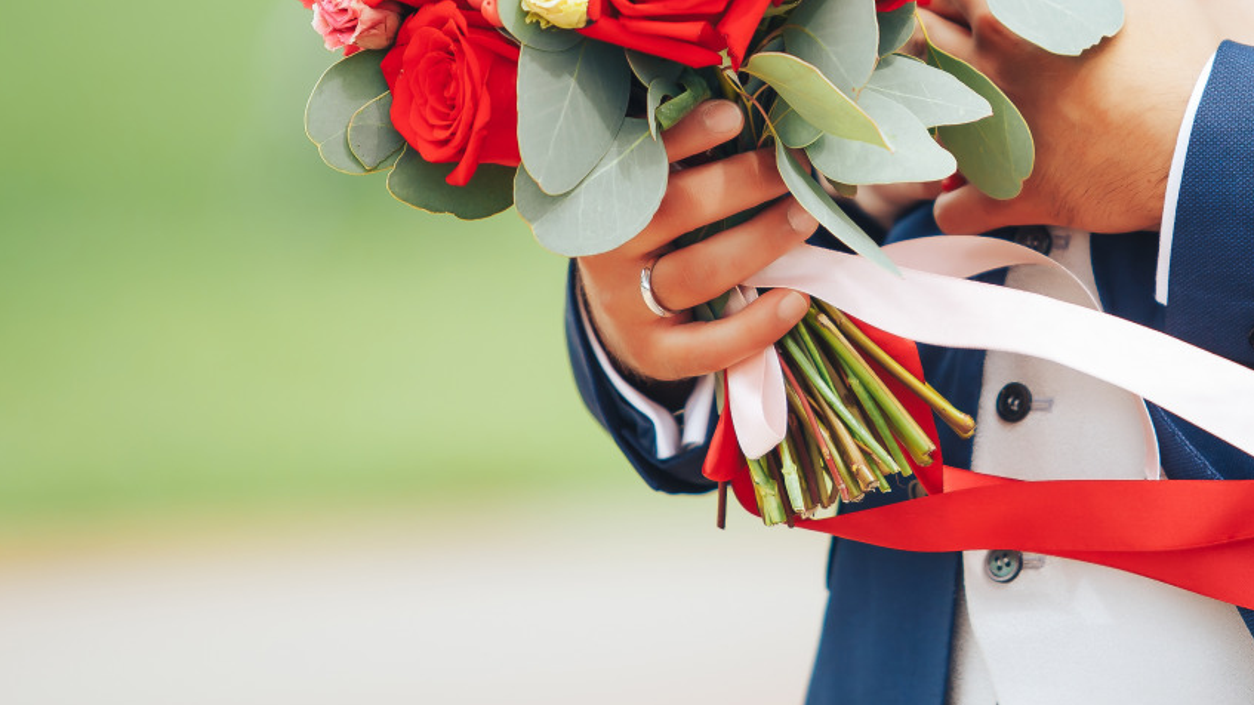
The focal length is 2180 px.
From where this photo was taken, how far away is the shirt cuff located at column 1176, row 191? No need to be exact. Tell me briefly.
=> About 84 cm from the camera.
dist the spot at column 1080, row 639 to the white satin ribbon located at column 1157, row 381? No need to be exact. Tell me briefly.
=> roughly 12 cm
Along the viewing direction, how far away is the white satin ribbon located at column 1157, row 381? No need to be exact. Answer in a sentence.
=> It's roughly 84 cm from the lens.
Based on this photo, what's the distance between the shirt cuff located at column 1176, row 191 and the spot at column 1186, row 83? No need to be exact. Answer in a sentence.
=> It comes to 4 cm.
Estimate the camera's range to the spot at column 1186, row 83. No need to be exact. Answer in a sentence.
=> Its depth is about 84 cm.
